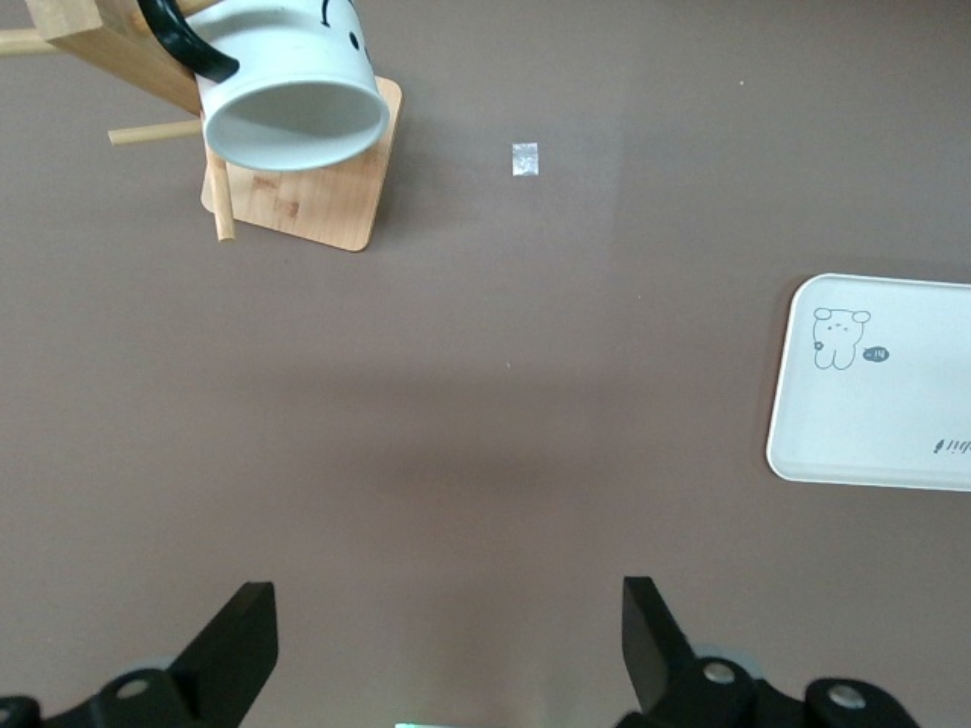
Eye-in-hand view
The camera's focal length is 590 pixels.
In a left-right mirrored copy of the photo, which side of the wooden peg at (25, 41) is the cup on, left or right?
left

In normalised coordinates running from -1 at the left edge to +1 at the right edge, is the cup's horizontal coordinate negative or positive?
negative

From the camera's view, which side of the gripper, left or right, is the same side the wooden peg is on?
left

